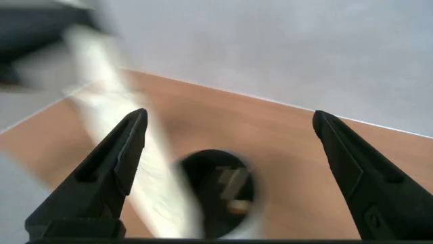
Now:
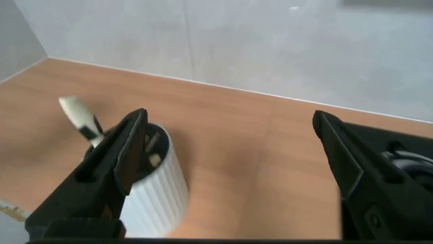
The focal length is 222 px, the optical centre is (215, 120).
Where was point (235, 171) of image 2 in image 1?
[316, 215]
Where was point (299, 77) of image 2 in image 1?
[398, 100]
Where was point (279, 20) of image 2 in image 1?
[381, 30]
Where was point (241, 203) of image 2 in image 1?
out of view
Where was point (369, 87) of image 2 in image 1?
out of view
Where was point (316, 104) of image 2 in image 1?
[420, 135]
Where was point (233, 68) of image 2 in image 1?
[309, 85]
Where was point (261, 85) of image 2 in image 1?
[343, 107]
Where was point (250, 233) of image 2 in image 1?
out of view
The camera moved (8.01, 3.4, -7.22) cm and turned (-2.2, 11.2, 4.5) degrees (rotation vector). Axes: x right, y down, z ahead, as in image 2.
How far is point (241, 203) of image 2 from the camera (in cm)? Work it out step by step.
In image 1: out of view, so can't triangulate
Depth ≈ 50.6 cm
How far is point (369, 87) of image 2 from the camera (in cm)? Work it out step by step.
In image 1: out of view, so can't triangulate
Depth ≈ 68.5 cm
